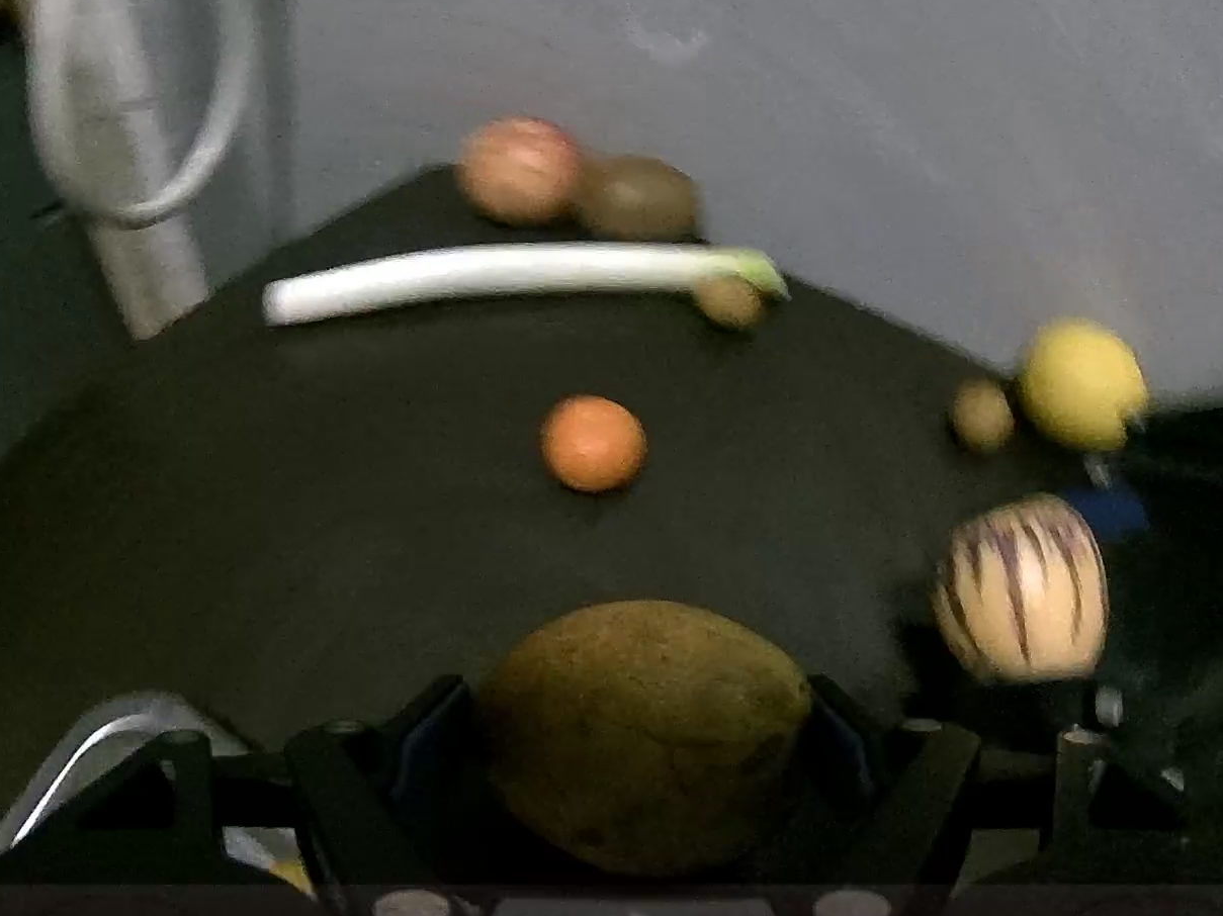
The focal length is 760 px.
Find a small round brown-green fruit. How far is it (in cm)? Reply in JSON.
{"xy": [638, 728], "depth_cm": 12.8}
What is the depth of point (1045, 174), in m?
0.27
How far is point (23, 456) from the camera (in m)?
0.27
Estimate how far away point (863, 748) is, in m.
0.11
